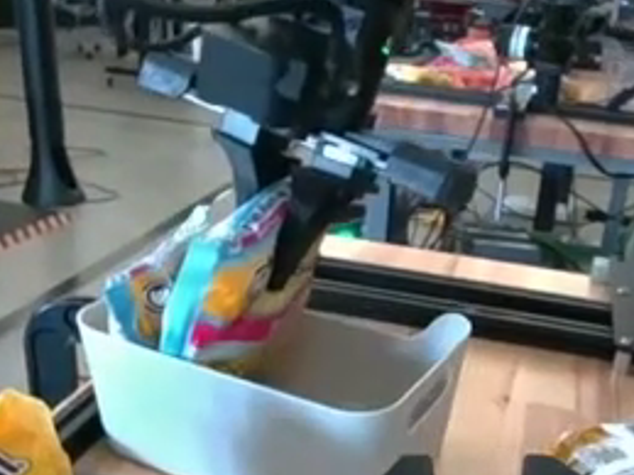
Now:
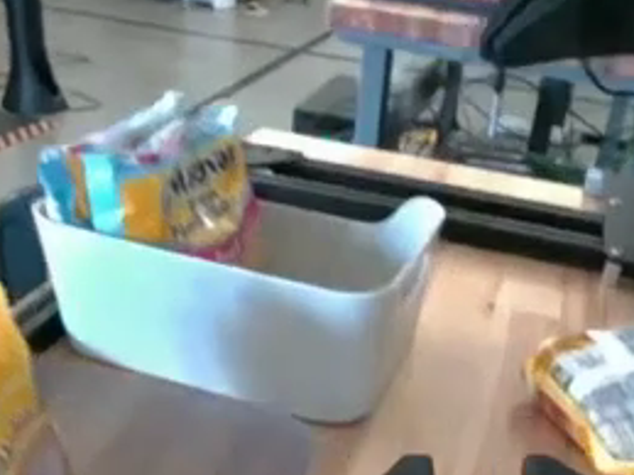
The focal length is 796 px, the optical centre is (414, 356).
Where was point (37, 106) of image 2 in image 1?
[56, 199]
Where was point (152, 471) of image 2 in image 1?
out of view
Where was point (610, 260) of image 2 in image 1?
[620, 350]
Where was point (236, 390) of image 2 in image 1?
out of view
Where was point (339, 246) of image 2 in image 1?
[358, 346]
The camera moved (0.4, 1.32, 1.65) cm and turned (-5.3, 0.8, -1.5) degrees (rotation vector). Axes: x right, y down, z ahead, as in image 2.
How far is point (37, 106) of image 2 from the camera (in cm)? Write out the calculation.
Match in image 1: (56, 199)
Lens distortion: small
Without the rotation = (56, 199) rotated by (5.3, -0.8, 1.5) degrees = (39, 110)
Disparity in y = 110 − 106 = 4 px, too small to triangulate
Depth by eye ≈ 329.9 cm
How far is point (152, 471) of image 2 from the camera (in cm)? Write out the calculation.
Match in image 1: out of view, so can't triangulate
Depth by eye ≈ 36.4 cm
